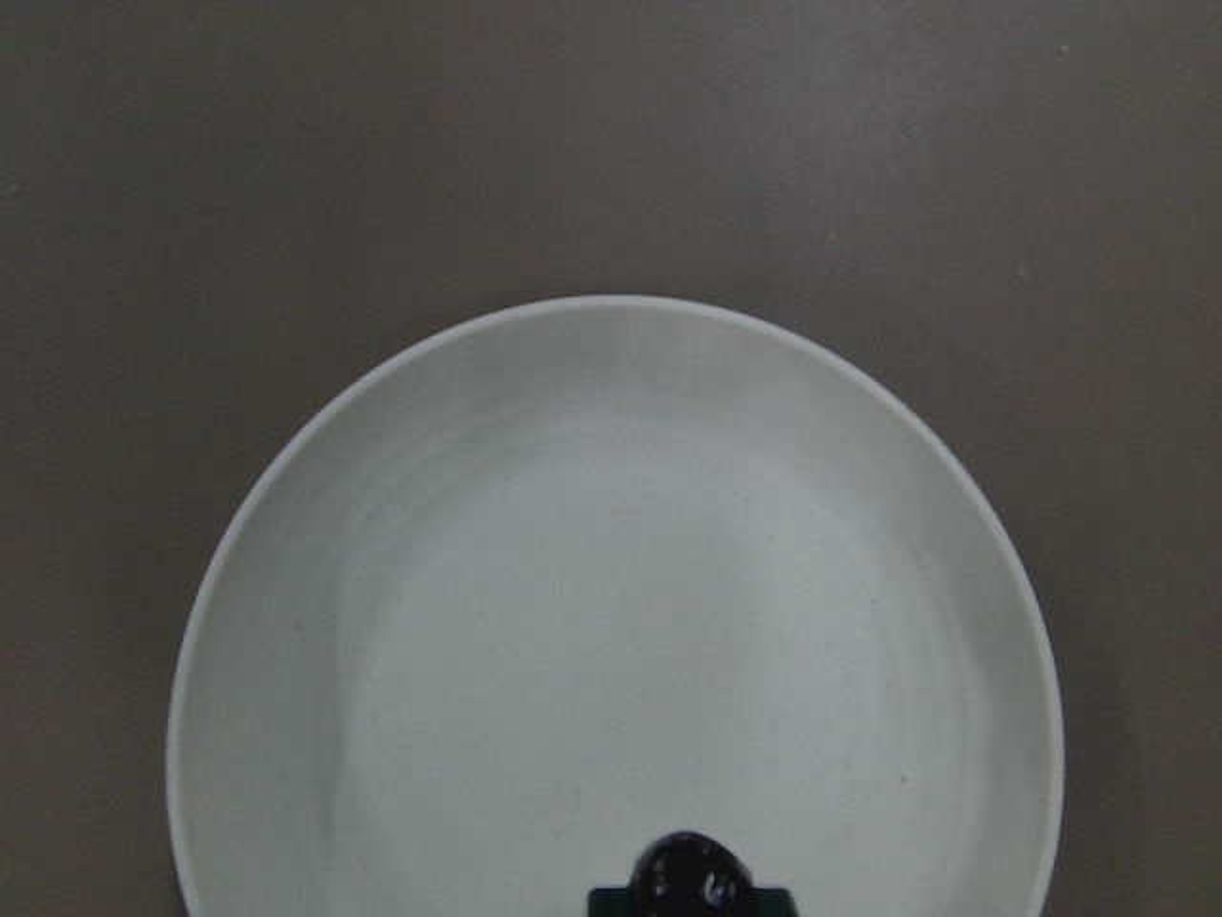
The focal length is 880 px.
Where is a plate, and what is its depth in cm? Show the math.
Location: (613, 574)
Endpoints: (195, 606), (1035, 606)
Size in the image = 1035 - 195 = 840 px
True size ≈ 19.0 cm
Depth = focal length · true size / size in the image = 880 · 19.0 / 840 = 19.9 cm
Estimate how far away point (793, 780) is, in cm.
21.6
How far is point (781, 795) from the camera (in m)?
0.215
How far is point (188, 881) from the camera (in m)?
0.186
